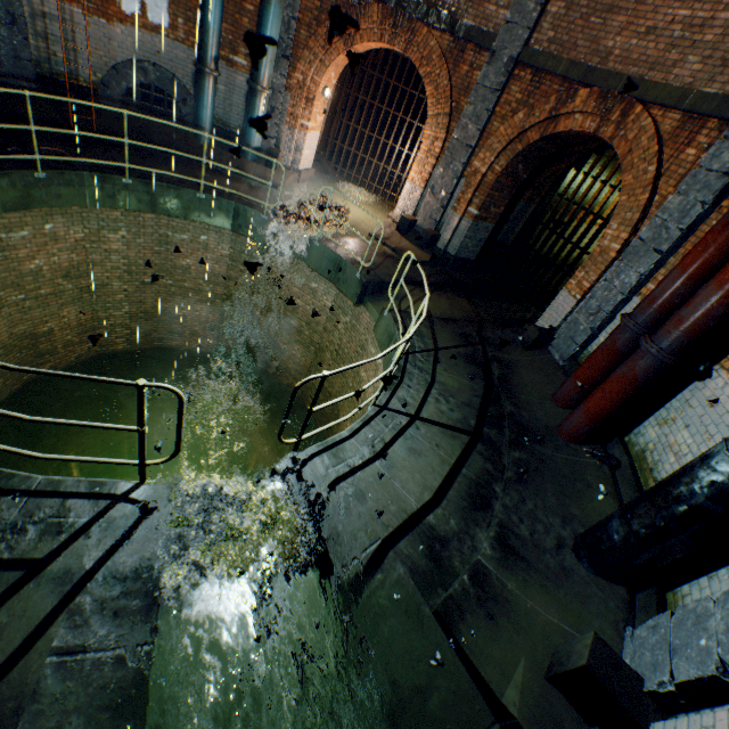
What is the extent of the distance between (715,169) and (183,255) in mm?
10643

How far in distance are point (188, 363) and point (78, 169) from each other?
6097 mm

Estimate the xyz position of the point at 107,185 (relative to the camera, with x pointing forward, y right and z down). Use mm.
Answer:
(7480, -5271, -3682)

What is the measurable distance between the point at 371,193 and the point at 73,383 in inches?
449

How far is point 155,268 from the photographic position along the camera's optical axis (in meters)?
9.47

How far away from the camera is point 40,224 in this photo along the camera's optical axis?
286 inches

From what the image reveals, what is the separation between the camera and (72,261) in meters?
8.17

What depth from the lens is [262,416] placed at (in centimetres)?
1303

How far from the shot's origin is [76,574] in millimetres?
2609

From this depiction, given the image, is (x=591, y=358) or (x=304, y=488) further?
(x=591, y=358)

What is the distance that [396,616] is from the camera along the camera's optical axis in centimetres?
321

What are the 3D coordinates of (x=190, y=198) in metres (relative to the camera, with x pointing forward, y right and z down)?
(8.38, -3.99, -3.81)

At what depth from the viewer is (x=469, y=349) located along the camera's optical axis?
7309 millimetres

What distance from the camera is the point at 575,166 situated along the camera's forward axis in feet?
33.8

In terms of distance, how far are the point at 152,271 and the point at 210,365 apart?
3602 mm

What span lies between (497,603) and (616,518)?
151cm

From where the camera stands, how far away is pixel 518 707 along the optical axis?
2756 mm

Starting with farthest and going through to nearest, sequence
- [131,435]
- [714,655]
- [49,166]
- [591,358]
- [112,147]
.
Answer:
1. [131,435]
2. [112,147]
3. [49,166]
4. [591,358]
5. [714,655]

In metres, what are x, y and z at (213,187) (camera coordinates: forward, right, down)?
(8.82, -3.65, -4.29)

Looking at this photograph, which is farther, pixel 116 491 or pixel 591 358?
pixel 591 358

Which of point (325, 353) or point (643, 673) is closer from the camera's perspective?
point (643, 673)

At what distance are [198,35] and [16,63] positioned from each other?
3948 millimetres

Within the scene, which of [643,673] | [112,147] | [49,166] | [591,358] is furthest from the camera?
[112,147]
